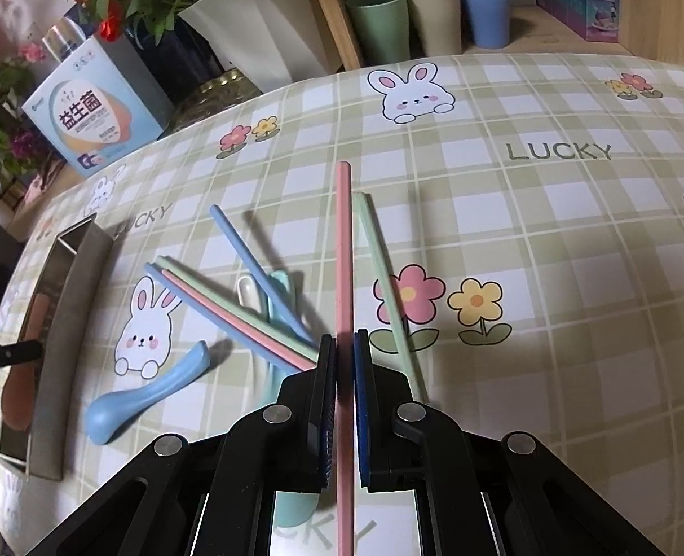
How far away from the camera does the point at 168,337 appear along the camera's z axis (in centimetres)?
23.7

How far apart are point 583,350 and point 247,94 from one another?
0.544 meters

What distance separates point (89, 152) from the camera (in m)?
0.534

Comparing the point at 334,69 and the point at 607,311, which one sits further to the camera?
the point at 334,69

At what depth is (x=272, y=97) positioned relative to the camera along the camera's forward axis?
1.204 ft

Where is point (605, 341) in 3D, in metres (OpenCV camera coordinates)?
(0.140, 0.035, 0.144)

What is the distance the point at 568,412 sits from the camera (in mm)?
135

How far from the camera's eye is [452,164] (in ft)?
0.784

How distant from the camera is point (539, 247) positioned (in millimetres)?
184

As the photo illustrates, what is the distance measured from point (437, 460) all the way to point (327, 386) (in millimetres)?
38

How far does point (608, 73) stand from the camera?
0.809 ft

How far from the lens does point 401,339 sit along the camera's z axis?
0.593 ft

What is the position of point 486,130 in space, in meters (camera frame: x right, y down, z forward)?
(0.118, -0.119, 0.248)

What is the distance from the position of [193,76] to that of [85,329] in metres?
0.524

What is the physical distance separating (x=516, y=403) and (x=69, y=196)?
729mm

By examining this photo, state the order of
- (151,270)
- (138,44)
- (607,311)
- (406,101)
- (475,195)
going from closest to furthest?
1. (607,311)
2. (475,195)
3. (151,270)
4. (406,101)
5. (138,44)

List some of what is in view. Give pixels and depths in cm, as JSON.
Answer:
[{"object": "blue spoon", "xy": [146, 391], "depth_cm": 20.8}, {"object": "green chopstick", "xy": [383, 284], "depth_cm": 20.1}, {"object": "pink chopstick", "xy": [344, 239], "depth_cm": 15.3}]

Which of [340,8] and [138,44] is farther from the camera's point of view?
[138,44]
